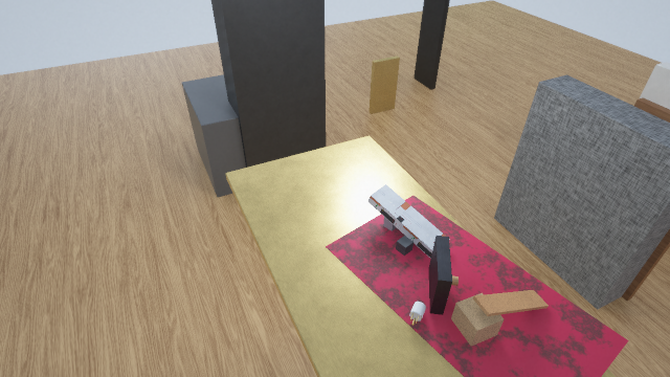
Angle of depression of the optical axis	39 deg
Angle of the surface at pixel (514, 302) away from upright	69 deg
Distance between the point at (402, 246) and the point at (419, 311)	195 mm
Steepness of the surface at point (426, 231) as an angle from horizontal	16 deg
